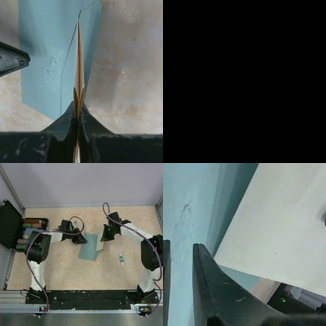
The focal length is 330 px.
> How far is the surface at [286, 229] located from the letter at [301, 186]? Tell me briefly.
About 3.2 cm apart.
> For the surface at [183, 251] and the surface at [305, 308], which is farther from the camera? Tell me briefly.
The surface at [305, 308] is farther.
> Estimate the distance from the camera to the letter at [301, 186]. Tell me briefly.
Roughly 20.6 cm from the viewpoint.
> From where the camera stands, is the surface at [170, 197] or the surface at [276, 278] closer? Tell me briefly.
The surface at [170, 197] is in front.
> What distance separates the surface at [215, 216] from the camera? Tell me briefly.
It's 22.5 cm away.
